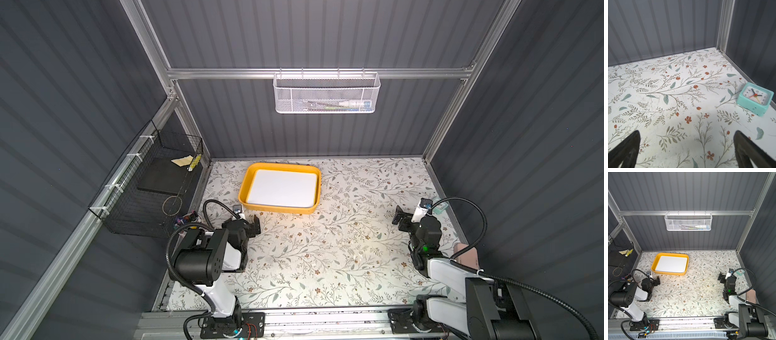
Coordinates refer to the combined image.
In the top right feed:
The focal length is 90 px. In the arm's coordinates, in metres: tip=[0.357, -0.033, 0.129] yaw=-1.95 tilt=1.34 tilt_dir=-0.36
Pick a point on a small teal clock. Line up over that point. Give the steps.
Small teal clock: pixel (755, 98)
Spot straight below the gripper: (692, 165)
Error right in the picture ~ 0.156 m
Error up in the picture ~ 0.112 m
Picture right, in the arm's axes = (cos(yaw), sin(yaw)) = (cos(-1.95), sin(-1.95)) = (-0.370, -0.929)
Picture up, in the arm's axes = (-sin(yaw), cos(yaw)) = (0.929, -0.370)
Move = error right * picture right + error up * picture up = 0.156 * (-0.370, -0.929) + 0.112 * (0.929, -0.370) = (0.046, -0.186) m
Goal = tip + move = (0.357, -0.033) + (0.046, -0.186) = (0.403, -0.219) m
Length of the move = sqrt(0.046**2 + (-0.186)**2) = 0.192 m
Lined up to begin with (within 0.02 m)? 0.192 >= 0.02, so no
